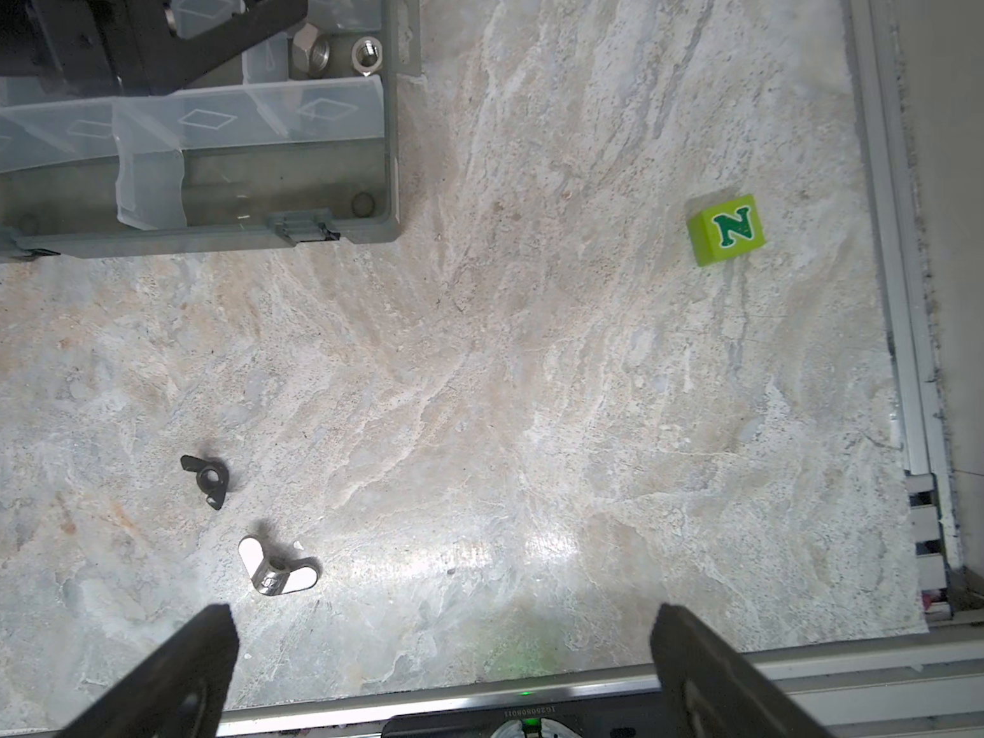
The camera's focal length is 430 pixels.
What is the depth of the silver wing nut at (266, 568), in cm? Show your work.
True span ~ 5.0 cm
Opposite edges: (242, 559), (313, 585)
Span in the image = sqrt((313 - 242)**2 + (585 - 559)**2) = 76 px
Distance = focal length * true span / span in the image = 430 * 5.0 / 76 = 28.3 cm
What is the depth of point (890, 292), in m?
0.257
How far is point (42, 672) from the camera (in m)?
0.313
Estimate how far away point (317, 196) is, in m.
0.283
